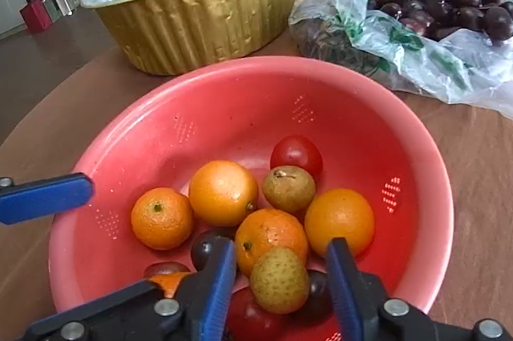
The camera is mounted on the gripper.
<question>Considering only width, is the brownish-green round fruit at (288, 189) narrow enough to pass between fingers opened to 2 inches?
1: Yes
2: No</question>
<answer>1</answer>
<question>As the frame is displayed, does the brownish-green round fruit at (288, 189) sit down or up from the red bowl at (230, 110)?
1: up
2: down</question>
<answer>2</answer>
<question>Tell me the move, in the camera's own directions (left/right, up/down, forward/back), that brings the red tomato at (294, 150) to where the red bowl at (230, 110) is.
1: left: 1.6 inches; down: 1.1 inches; forward: 1.0 inches
2: right: 1.6 inches; up: 1.1 inches; forward: 1.0 inches
3: left: 1.6 inches; up: 1.1 inches; forward: 1.0 inches
4: right: 1.6 inches; down: 1.1 inches; forward: 1.0 inches</question>
<answer>3</answer>
